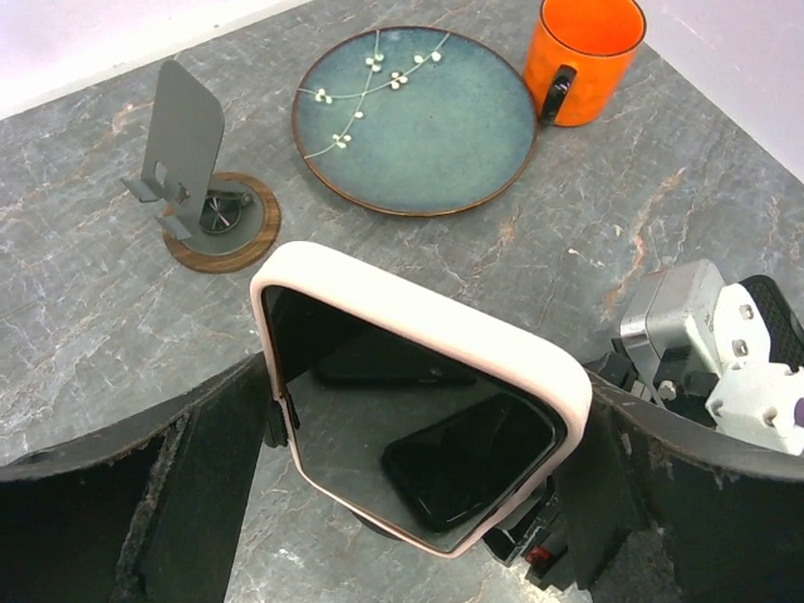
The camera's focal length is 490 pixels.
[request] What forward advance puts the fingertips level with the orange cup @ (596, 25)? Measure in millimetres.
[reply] 375mm
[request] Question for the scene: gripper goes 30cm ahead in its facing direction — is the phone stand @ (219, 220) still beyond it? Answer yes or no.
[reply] No
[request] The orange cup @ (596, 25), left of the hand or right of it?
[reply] Right
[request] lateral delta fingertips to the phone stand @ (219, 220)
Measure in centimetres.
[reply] 14.8cm left
